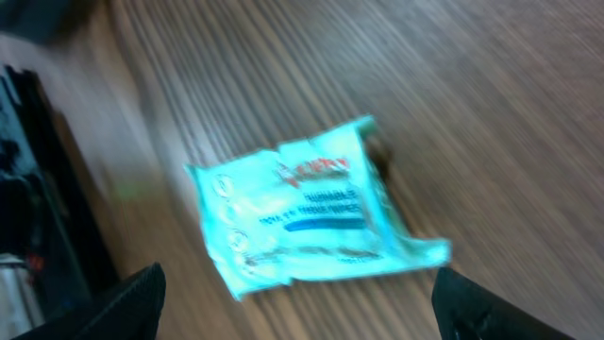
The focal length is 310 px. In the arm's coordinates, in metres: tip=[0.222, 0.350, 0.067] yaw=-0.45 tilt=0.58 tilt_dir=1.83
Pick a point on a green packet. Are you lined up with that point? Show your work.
Green packet: pixel (303, 222)
Spot straight below the gripper: (342, 245)
Offset right in the picture ~ -0.022 m
Offset up in the picture ~ 0.008 m
Picture right, in the arm's axes = (cos(yaw), sin(yaw)) = (cos(-0.45), sin(-0.45)) = (0.900, -0.435)
Picture up, in the arm's axes = (-sin(yaw), cos(yaw)) = (0.435, 0.900)
Move = offset right * picture right + offset up * picture up = -0.022 * (0.900, -0.435) + 0.008 * (0.435, 0.900) = (-0.016, 0.017) m
Goal = tip + move = (0.222, 0.350) + (-0.016, 0.017) = (0.206, 0.367) m
Length of the move = sqrt((-0.016)**2 + 0.017**2) = 0.023 m
Lined up (within 0.02 m)? 0.023 >= 0.02, so no
